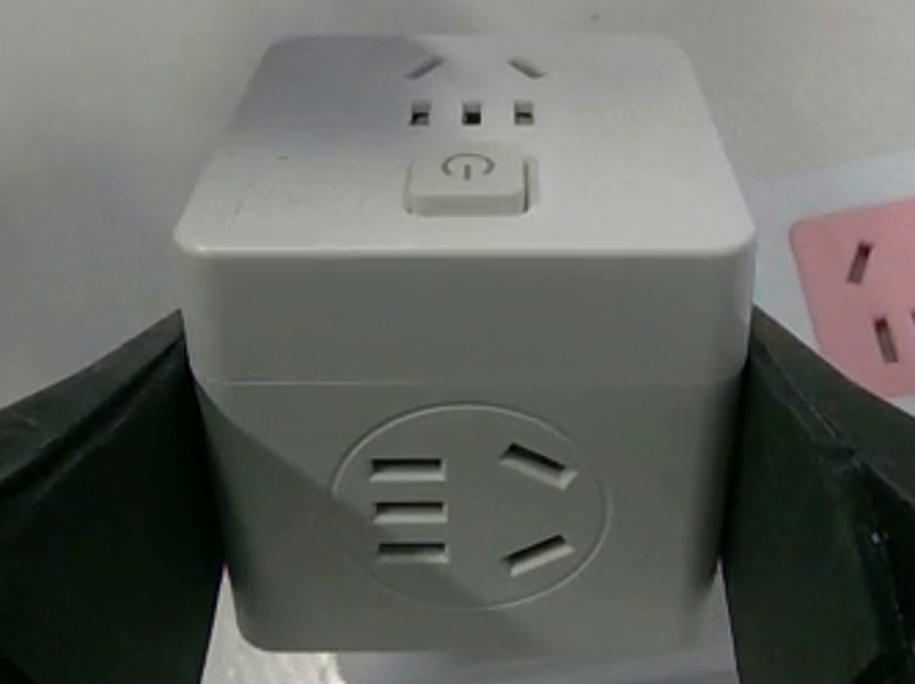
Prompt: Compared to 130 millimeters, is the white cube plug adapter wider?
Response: No

